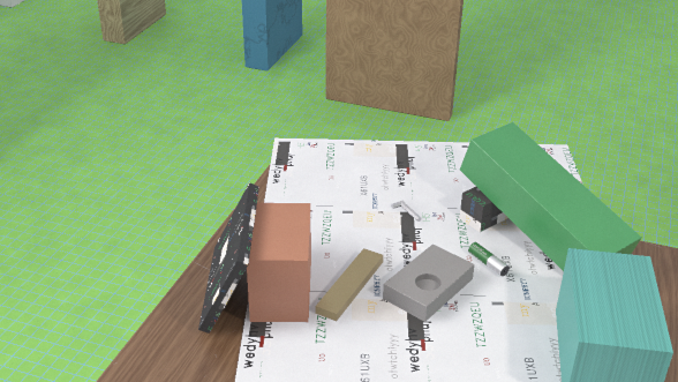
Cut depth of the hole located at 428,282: 7 millimeters
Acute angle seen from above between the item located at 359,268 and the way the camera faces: 28°
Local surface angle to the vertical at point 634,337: 90°
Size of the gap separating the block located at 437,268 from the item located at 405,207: 68 millimeters
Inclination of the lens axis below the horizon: 34°
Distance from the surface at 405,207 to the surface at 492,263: 142 millimeters
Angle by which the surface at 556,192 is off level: 15°
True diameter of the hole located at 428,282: 27 millimeters
